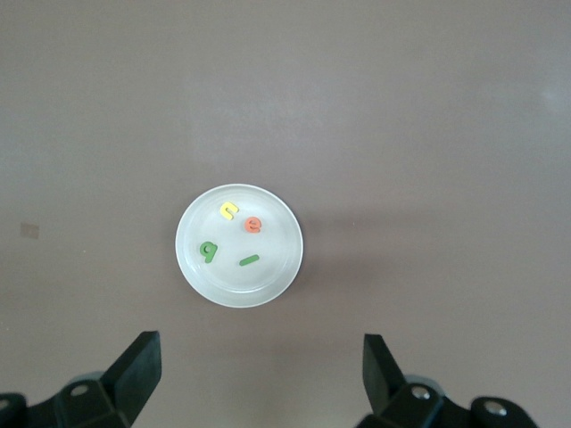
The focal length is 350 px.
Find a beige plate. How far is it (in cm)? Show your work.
Location: (278, 245)
Opposite edges: (175, 246), (302, 246)
Apparent size = 302 - 175 = 127 px
Physical size: about 19.9 cm
Depth = focal length * physical size / apparent size = 350 * 19.9 / 127 = 54.8 cm
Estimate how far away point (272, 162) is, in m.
0.540
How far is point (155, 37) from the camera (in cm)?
51.2
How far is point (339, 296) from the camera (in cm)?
57.0
